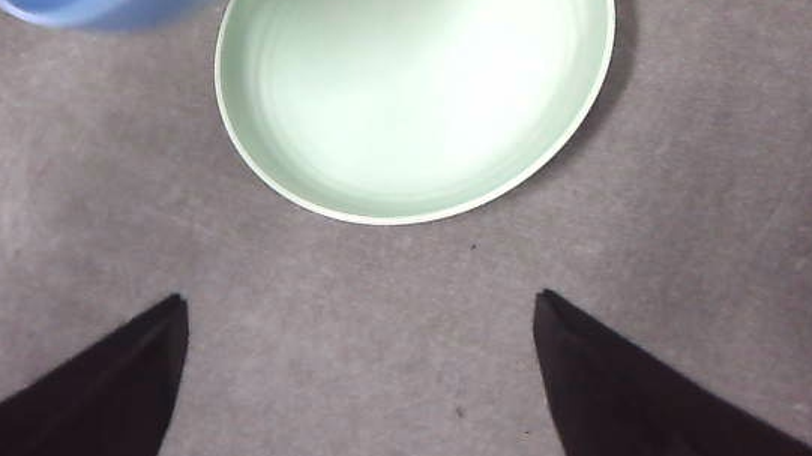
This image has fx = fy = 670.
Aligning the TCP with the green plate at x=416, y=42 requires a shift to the right.
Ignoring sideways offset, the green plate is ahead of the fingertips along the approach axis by two hundred forty-five millimetres.
